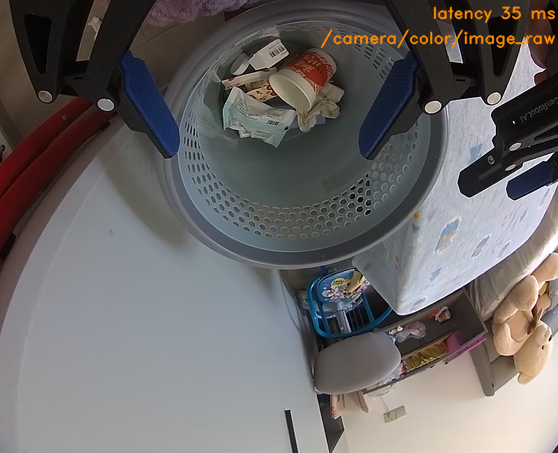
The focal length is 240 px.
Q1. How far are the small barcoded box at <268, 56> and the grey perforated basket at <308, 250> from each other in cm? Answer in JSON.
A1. {"value_cm": 25.3}

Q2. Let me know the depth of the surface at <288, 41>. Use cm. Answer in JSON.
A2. {"value_cm": 26.8}

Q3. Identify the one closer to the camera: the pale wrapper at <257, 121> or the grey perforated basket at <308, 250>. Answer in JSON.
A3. {"value": "grey perforated basket"}

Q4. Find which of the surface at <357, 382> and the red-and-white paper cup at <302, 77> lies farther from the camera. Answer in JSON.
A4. {"value": "surface at <357, 382>"}

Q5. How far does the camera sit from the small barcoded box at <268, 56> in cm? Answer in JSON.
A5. {"value_cm": 25.8}

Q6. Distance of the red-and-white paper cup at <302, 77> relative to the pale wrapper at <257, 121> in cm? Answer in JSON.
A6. {"value_cm": 10.7}

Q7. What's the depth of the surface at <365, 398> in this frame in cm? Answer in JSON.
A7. {"value_cm": 119.0}

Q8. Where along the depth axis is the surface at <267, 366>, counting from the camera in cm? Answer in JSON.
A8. {"value_cm": 44.2}

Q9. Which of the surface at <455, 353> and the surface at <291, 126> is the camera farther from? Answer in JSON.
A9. {"value": "surface at <455, 353>"}

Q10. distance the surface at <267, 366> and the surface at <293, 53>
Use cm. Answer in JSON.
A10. {"value_cm": 55.9}

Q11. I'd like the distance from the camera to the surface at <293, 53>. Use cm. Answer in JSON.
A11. {"value_cm": 28.1}

